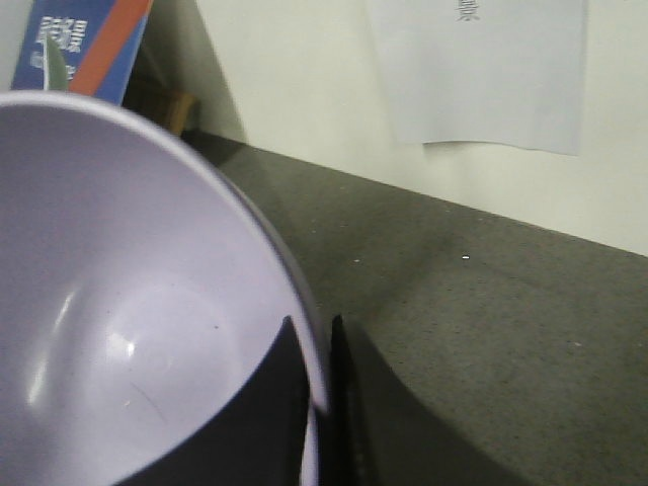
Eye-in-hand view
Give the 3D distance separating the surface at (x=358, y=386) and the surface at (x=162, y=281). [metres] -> 0.092m
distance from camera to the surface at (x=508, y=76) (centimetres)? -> 50.3cm
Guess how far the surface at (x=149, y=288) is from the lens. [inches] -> 6.2in
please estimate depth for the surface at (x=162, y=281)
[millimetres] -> 156mm
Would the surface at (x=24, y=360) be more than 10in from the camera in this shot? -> No
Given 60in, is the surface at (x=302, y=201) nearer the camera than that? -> Yes
